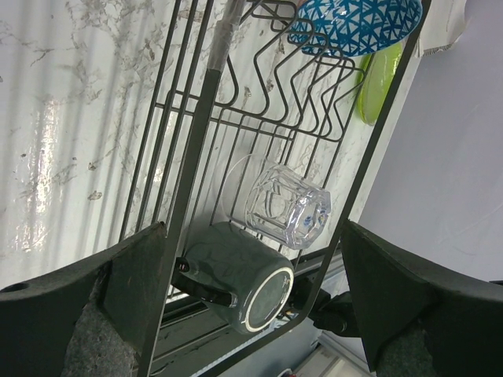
From the hand's current position, the dark grey mug near (241, 278) is to the left.
The horizontal offset in the image from the tool tip to the blue patterned bowl near (358, 27) is 11.0 cm to the right.
The lateral move that lines the hand up with the dish rack near (281, 105) is 3.4 cm to the right.
